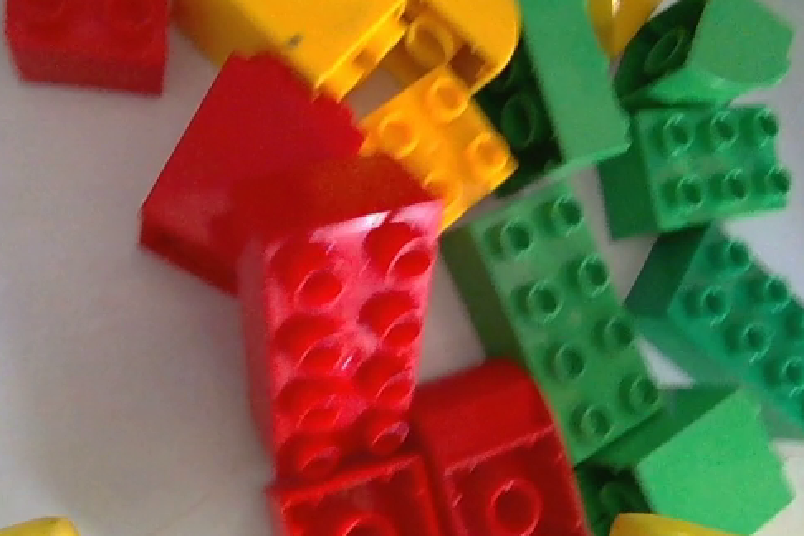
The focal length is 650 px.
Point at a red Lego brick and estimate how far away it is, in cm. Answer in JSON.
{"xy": [260, 123], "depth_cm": 12.7}
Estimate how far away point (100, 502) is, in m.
0.140
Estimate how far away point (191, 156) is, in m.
0.122
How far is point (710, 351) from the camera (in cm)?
17.0
